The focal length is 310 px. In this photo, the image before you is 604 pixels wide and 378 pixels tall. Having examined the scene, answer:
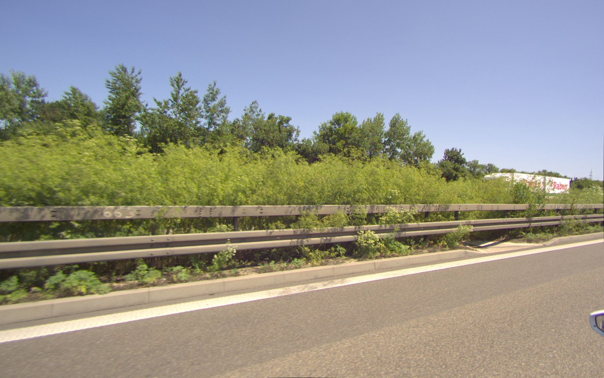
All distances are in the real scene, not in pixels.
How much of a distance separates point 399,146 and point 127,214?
42.6 meters

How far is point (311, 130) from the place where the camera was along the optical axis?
4312 cm

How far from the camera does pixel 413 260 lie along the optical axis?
21.8ft

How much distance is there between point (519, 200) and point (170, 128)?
31078mm

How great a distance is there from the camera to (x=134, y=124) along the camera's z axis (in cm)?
3194

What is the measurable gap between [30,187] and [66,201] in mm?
414

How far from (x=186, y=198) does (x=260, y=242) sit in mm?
1467

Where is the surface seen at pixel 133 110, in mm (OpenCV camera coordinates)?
(-15398, -7022, 27973)

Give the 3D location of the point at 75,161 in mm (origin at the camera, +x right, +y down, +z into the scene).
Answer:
(-3516, -438, 4771)

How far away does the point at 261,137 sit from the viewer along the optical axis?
1442 inches

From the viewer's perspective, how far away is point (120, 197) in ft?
15.6

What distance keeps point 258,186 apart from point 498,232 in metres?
8.80

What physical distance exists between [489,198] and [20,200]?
11.8 metres

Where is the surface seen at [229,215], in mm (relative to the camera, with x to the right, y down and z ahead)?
(-1334, 421, 5503)

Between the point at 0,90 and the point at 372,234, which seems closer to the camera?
the point at 372,234

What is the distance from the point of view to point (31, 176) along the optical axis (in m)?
4.13

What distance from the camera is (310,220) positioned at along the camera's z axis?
5715 mm

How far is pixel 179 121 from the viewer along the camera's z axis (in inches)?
1146

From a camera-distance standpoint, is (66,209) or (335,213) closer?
(66,209)

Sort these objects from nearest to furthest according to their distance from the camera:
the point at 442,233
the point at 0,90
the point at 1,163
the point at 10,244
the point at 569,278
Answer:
the point at 10,244
the point at 1,163
the point at 569,278
the point at 442,233
the point at 0,90

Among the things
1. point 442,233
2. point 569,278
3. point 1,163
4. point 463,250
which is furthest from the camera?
point 442,233

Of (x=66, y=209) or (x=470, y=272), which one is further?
(x=470, y=272)

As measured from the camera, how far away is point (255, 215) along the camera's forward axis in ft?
20.2
